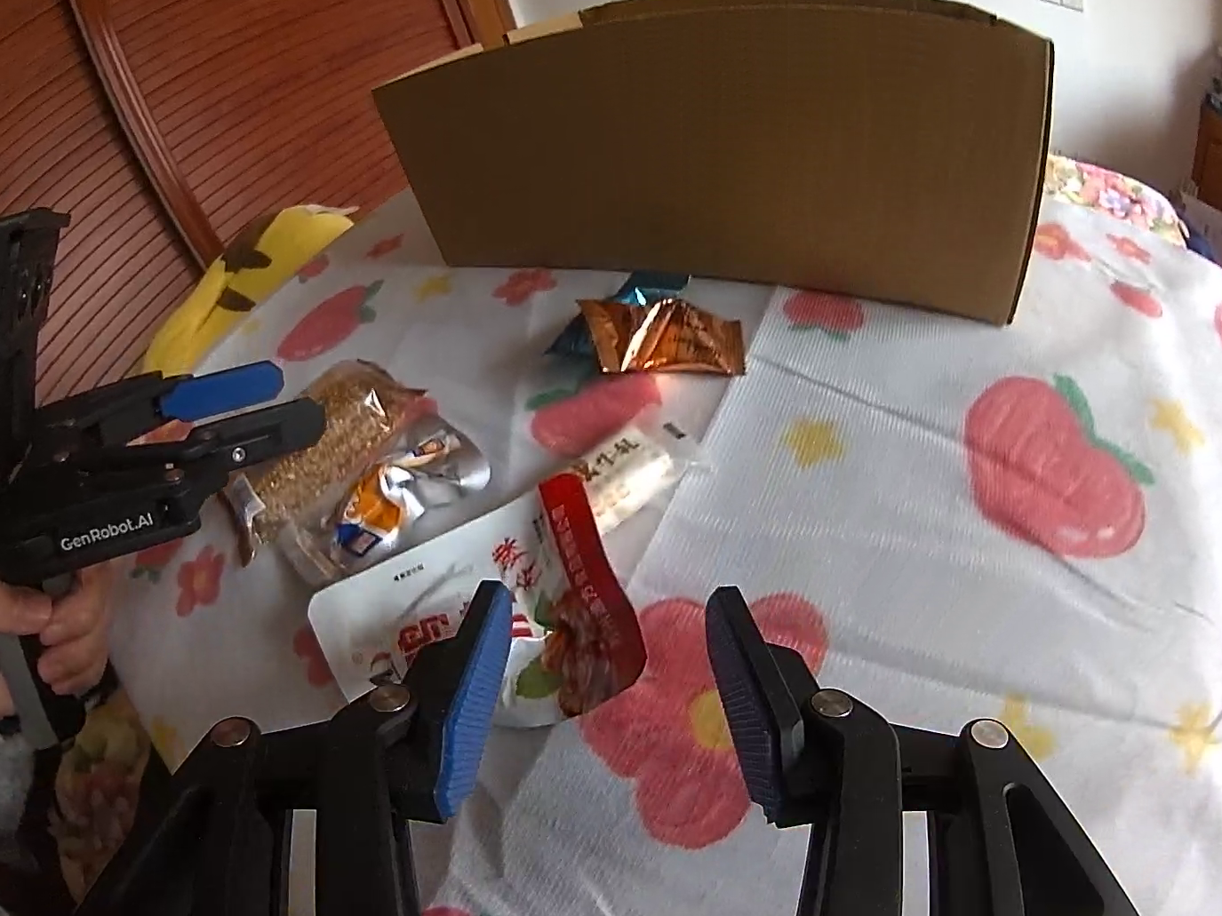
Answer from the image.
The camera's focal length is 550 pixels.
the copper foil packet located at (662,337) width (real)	1.0 inches
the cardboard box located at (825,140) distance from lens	6.4 inches
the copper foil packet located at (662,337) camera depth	7.7 inches
